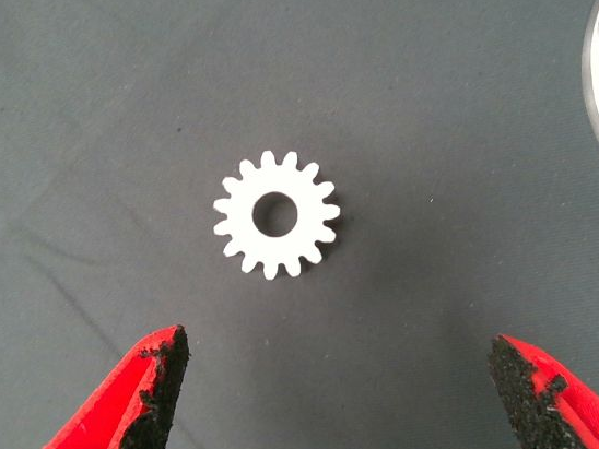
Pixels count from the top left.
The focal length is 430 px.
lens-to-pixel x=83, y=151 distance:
17.6 centimetres
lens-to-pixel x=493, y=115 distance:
15.8 centimetres
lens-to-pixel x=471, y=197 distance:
15.6 centimetres
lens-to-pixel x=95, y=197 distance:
17.4 centimetres
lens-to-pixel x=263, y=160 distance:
14.3 centimetres
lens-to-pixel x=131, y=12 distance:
17.7 centimetres
